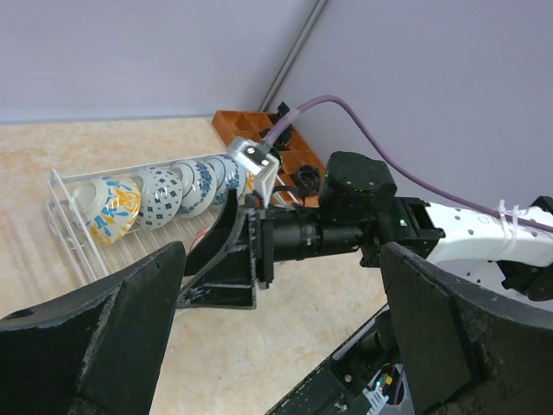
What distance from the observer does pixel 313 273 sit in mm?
793

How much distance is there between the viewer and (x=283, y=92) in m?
1.104

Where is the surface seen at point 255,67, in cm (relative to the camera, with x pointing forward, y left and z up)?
(98.8, 7.5, 41.4)

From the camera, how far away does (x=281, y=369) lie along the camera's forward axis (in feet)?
1.987

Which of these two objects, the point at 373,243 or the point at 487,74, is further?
the point at 487,74

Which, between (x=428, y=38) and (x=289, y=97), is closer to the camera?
(x=428, y=38)

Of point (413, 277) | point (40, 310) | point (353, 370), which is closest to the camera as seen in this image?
point (40, 310)

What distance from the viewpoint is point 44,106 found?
0.699 meters

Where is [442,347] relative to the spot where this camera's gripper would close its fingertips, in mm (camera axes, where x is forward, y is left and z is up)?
(-58, -43, -19)

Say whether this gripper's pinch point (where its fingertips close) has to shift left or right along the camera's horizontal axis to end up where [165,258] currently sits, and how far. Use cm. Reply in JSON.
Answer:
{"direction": "left", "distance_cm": 4.4}

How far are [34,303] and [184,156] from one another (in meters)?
0.457

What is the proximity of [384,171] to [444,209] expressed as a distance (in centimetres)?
12.6

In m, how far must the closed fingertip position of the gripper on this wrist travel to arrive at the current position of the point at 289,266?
0.634

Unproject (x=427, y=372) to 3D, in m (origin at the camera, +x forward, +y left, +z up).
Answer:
(0.102, -0.045, -0.050)

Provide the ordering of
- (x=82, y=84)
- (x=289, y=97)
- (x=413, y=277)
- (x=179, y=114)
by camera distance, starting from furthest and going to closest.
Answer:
(x=289, y=97), (x=179, y=114), (x=82, y=84), (x=413, y=277)

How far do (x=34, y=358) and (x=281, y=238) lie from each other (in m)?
0.295

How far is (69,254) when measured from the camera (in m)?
0.552

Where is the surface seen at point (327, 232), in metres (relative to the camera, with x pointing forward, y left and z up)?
(0.363, -0.051, -0.026)

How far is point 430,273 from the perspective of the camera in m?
0.105

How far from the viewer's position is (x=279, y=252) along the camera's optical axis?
1.168ft

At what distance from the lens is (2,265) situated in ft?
1.628

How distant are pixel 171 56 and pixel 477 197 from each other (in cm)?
79.3

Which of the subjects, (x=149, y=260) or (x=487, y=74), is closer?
(x=149, y=260)

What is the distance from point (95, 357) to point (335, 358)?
668 millimetres

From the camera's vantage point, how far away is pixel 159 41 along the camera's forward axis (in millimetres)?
744

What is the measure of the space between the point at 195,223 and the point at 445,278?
2.172 feet

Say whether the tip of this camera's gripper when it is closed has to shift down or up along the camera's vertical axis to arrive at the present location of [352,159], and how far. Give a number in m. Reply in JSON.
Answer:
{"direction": "up", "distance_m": 0.068}
